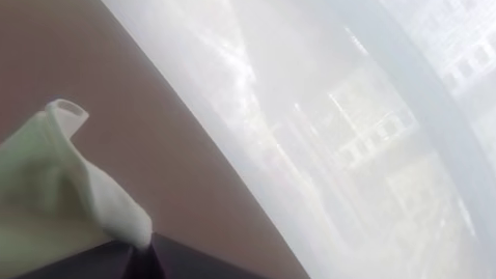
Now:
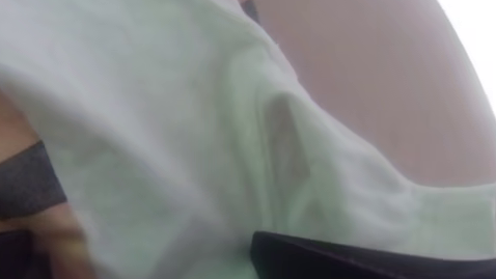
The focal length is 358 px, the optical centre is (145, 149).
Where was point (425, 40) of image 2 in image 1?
[138, 118]
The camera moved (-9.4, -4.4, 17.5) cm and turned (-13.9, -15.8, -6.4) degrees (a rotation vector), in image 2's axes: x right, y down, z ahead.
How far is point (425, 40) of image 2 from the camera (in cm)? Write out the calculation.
Match in image 1: (138, 118)
Lens distortion: too large to triangulate
Depth by eye ≈ 18.9 cm
